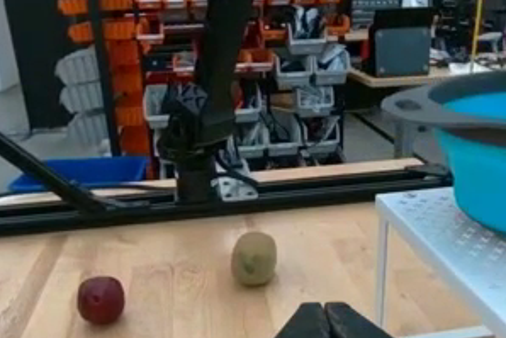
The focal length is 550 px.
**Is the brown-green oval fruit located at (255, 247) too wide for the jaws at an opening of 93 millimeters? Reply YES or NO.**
NO

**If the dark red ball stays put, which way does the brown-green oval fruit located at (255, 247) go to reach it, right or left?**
left

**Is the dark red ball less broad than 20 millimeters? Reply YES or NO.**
NO

